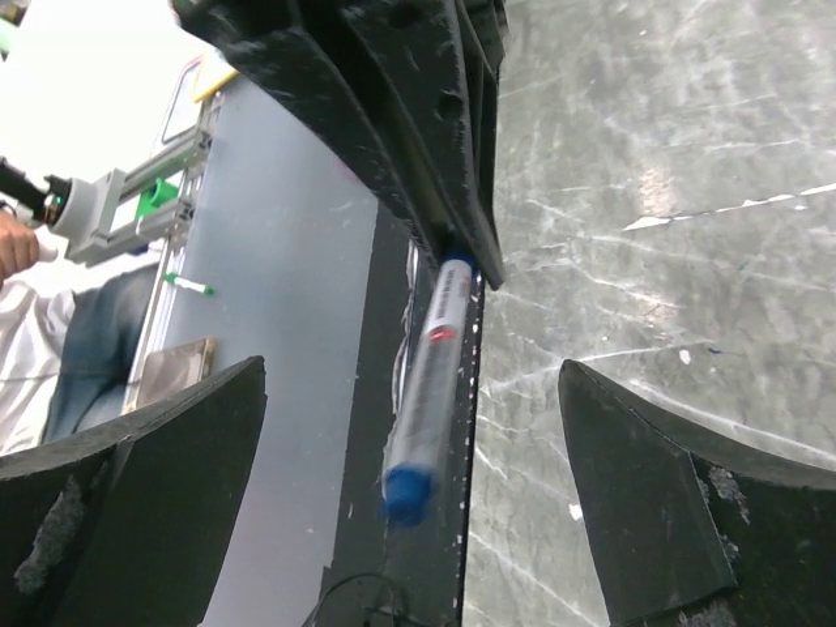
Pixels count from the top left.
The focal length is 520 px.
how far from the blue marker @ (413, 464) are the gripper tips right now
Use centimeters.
~5.3 cm
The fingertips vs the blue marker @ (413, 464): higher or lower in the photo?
higher
